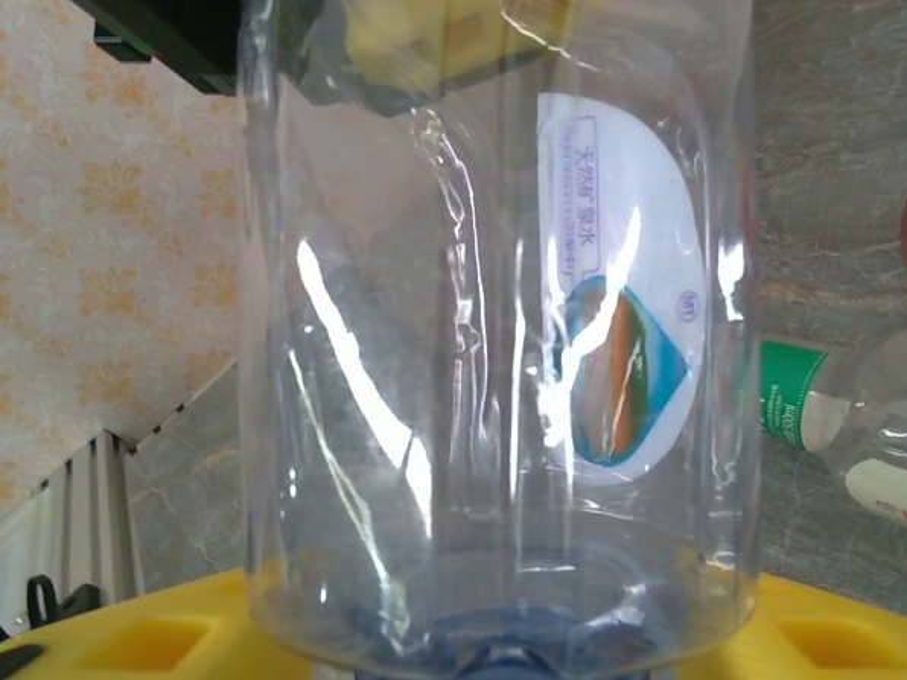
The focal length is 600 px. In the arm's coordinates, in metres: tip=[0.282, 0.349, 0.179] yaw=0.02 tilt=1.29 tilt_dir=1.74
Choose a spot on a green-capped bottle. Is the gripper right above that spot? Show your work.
Green-capped bottle: pixel (792, 393)
Going straight down, the gripper lands at: (495, 583)
Error right in the image ≈ 0.064 m
Error up in the image ≈ 0.104 m
Image right, in the arm's axes = (cos(yaw), sin(yaw)) = (cos(0.02), sin(0.02)) = (1.000, 0.020)
Image up, in the arm's axes = (-sin(yaw), cos(yaw)) = (-0.020, 1.000)
Move = error right · image right + error up · image up = 0.064 · (1.000, 0.020) + 0.104 · (-0.020, 1.000) = (0.062, 0.105) m
New position = tip + move = (0.282, 0.349) + (0.062, 0.105) = (0.344, 0.454) m
Length of the move = √(0.062² + 0.105²) = 0.122 m
Lined up (within 0.02 m)? 0.122 ≥ 0.02, so no
